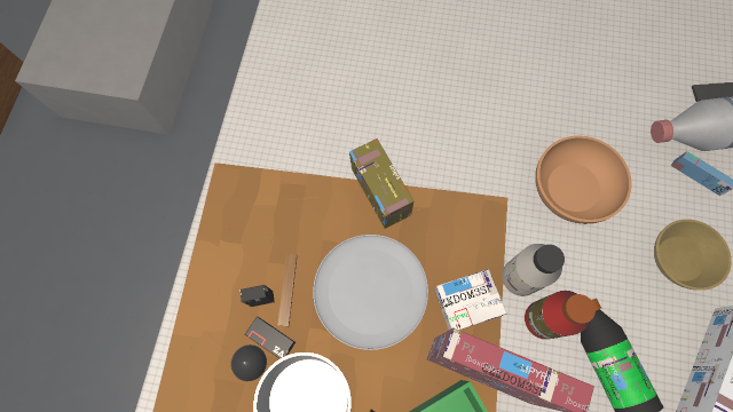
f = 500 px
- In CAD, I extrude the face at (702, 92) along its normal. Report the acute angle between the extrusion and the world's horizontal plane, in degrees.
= 89
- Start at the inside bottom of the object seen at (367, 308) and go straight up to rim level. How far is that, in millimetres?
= 8
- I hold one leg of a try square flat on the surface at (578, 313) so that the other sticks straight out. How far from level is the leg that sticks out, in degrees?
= 90
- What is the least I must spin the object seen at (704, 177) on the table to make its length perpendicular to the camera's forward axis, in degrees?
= 38
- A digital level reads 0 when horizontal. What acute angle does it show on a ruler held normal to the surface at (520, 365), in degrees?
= 90
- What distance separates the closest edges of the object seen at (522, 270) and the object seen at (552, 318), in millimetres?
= 10
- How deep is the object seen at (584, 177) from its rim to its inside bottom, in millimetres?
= 36
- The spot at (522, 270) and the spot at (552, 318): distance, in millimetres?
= 60
